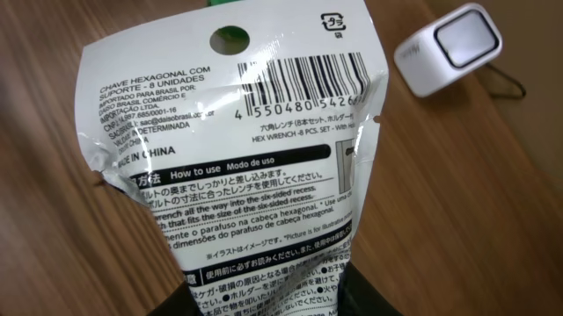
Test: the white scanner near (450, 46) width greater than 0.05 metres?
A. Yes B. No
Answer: A
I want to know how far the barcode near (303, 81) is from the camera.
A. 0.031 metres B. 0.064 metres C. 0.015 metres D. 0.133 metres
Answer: B
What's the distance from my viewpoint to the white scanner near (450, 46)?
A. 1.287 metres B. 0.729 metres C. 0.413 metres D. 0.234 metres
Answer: C
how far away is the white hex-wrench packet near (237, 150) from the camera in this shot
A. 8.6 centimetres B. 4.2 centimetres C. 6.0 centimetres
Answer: C
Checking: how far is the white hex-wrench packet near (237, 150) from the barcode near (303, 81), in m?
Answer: 0.021 metres
